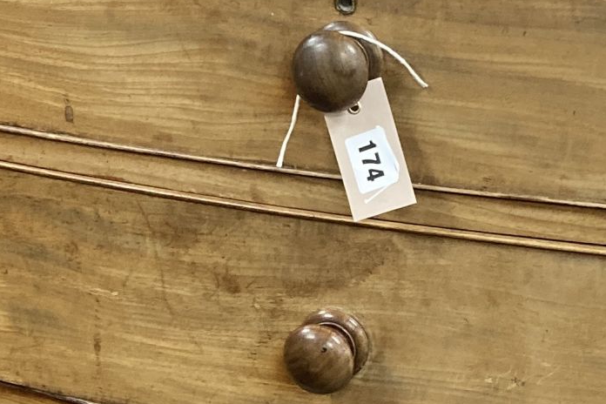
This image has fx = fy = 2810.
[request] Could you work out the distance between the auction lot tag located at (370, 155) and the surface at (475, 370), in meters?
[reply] 0.143 meters.
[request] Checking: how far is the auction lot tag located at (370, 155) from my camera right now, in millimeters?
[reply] 1623 millimeters.
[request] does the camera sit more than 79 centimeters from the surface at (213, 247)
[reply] Yep.
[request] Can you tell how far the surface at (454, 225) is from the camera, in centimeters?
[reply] 162.5 centimeters.
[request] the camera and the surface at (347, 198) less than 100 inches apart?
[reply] Yep.
